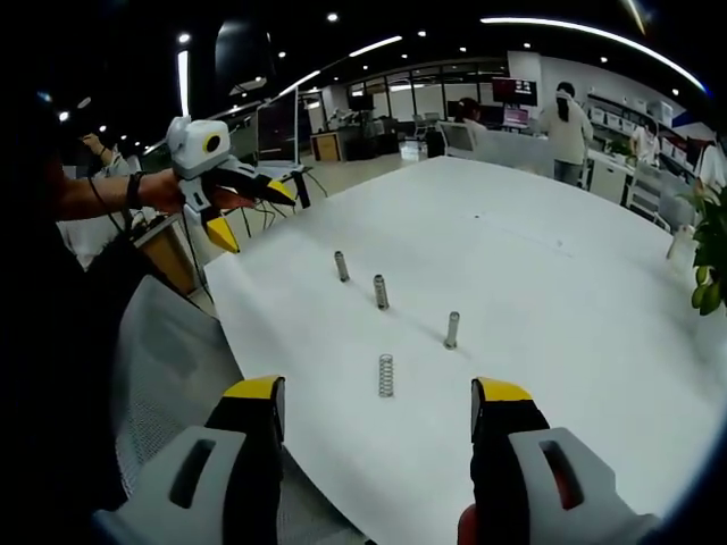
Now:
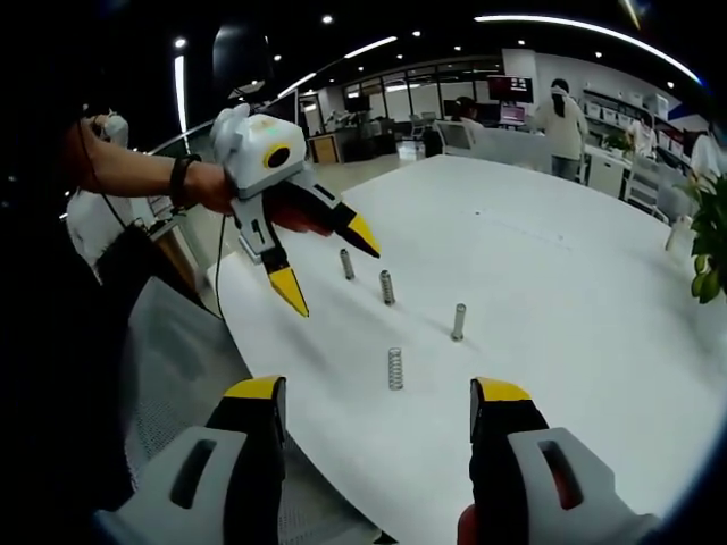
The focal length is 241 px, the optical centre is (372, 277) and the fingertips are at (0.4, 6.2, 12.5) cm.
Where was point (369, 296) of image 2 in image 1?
[363, 300]
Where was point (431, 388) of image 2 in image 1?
[424, 394]
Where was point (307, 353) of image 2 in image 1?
[299, 356]
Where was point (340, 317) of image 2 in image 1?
[333, 320]
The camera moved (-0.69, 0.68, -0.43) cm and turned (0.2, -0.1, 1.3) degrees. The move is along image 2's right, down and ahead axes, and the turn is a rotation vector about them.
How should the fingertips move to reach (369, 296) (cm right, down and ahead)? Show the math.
Same point in image 1: (363, 300)
Lens distortion: small
With the camera's turn undone = (363, 300) rotated by (-0.2, 0.1, -1.3) degrees = (364, 301)
Disparity in x = 364 - 369 = -5 px, too small to triangulate
Depth: about 38.2 cm
Right of the camera = (x - centre x) * depth / focal length = (369 - 372) * 38.2 / 241 = -0.5 cm
Down from the camera = (y - centre y) * depth / focal length = (296 - 277) * 38.2 / 241 = 3.0 cm
From the fingertips = (right, down, depth) - fingertips = (-0.5, 3.0, 38.2) - (0.4, 6.2, 12.5) = (-0.9, -3.2, 25.7) cm
Between the fingers? no
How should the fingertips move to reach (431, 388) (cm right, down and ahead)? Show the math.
Same point in image 1: (424, 394)
Lens distortion: small
With the camera's turn undone = (424, 394) rotated by (-0.2, 0.1, -1.3) degrees = (427, 394)
Disparity in y = 394 - 388 = 6 px, too small to triangulate
Depth: about 24.5 cm
Right of the camera: about 6.5 cm
Down from the camera: about 12.5 cm
From the fingertips = (right, down, depth) - fingertips = (6.5, 12.5, 24.5) - (0.4, 6.2, 12.5) = (6.1, 6.3, 12.0) cm
Between the fingers? no
